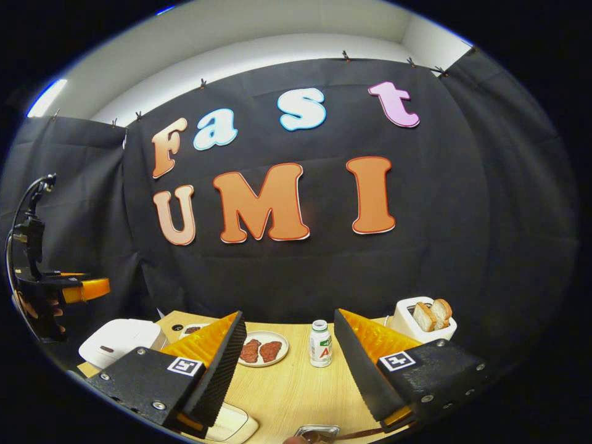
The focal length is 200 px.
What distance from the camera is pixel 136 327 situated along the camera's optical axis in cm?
38.9

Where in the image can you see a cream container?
(231,422)

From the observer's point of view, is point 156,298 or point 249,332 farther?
point 156,298

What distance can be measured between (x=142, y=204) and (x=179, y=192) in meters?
0.33

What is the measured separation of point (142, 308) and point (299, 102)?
168.0cm

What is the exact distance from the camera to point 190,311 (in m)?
0.90

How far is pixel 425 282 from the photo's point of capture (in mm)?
693

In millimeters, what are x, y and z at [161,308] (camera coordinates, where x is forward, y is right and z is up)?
(953, -878, -640)

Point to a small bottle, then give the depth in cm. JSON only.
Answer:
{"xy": [321, 343], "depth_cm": 41.0}

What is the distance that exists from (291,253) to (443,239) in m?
0.66

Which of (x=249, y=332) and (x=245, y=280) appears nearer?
(x=249, y=332)

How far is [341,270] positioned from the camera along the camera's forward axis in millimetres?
745

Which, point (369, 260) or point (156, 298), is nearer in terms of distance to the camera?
point (369, 260)

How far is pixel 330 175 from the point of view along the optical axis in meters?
0.72

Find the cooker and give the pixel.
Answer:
[119, 342]

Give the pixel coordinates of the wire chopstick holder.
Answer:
(316, 430)

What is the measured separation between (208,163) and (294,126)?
402 mm

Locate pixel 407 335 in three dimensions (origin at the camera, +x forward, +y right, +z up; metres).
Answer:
(0.369, 0.297, -0.328)

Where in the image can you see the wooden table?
(296,385)

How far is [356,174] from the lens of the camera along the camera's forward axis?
707 millimetres

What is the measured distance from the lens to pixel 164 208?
31.72 inches

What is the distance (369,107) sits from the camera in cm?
67.5
